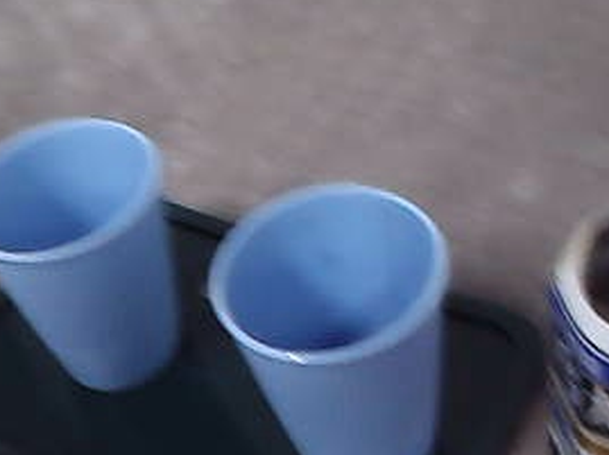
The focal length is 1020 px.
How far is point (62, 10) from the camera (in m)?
0.729
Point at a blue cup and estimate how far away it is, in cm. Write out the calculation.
Location: (327, 281)
Edges: (283, 196), (432, 450)
Size in pixels = √((432 − 283)² + (450 − 196)²) = 294 px
Actual size ≈ 11.6 cm
Distance = focal length × actual size ÷ size in pixels = 1020 × 11.6 ÷ 294 = 40.2 cm
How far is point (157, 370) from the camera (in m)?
0.472
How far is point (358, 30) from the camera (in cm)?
64.5
